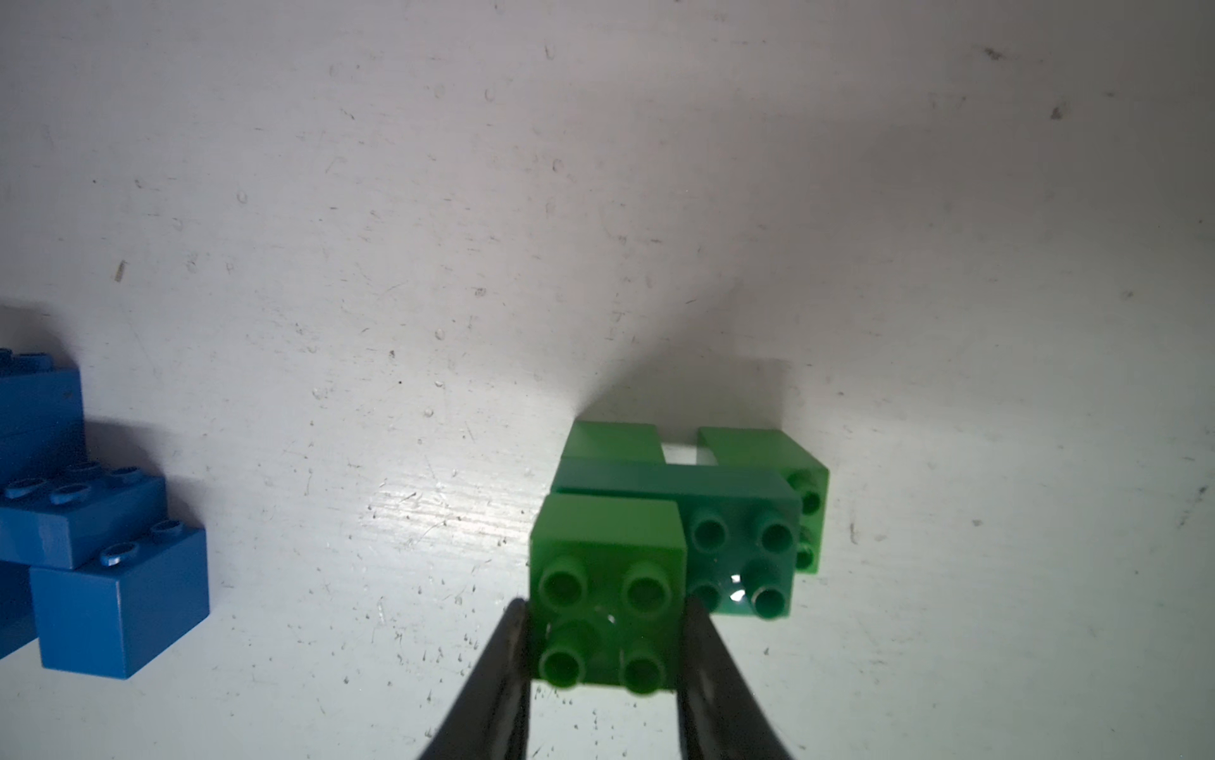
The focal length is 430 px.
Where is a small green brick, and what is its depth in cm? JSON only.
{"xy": [622, 441], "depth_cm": 14.4}
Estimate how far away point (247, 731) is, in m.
0.191
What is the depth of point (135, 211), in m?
0.154
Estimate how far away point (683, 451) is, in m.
0.165
